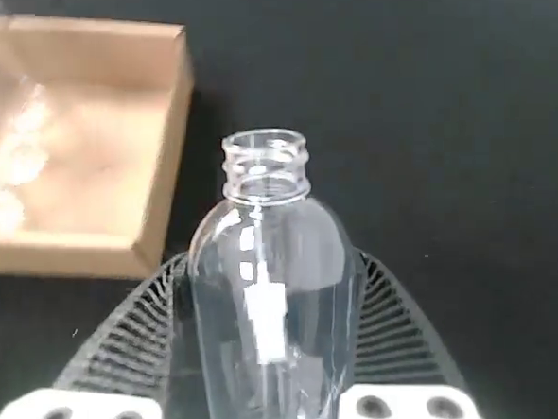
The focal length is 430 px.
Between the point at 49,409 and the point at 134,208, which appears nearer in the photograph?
the point at 49,409

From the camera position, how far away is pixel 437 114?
1.005 feet

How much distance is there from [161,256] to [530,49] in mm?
310

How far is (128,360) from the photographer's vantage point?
0.335 ft

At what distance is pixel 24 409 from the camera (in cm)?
8.5

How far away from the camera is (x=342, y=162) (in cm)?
29.2

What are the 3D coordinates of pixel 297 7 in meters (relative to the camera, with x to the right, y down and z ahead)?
(0.016, -0.171, 0.364)

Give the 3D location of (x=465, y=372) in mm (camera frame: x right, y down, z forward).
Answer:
(99, 86, 230)

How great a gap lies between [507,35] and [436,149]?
0.127 meters

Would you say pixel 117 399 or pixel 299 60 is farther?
pixel 299 60

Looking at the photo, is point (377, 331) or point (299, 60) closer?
point (377, 331)

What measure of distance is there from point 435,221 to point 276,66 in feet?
0.551

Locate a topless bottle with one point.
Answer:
(268, 260)

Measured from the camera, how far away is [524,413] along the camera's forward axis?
22.0 centimetres

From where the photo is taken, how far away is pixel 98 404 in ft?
0.286

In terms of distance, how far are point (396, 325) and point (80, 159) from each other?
268 millimetres

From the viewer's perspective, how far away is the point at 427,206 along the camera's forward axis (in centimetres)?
27.5

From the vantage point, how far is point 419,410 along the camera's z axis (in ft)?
0.280
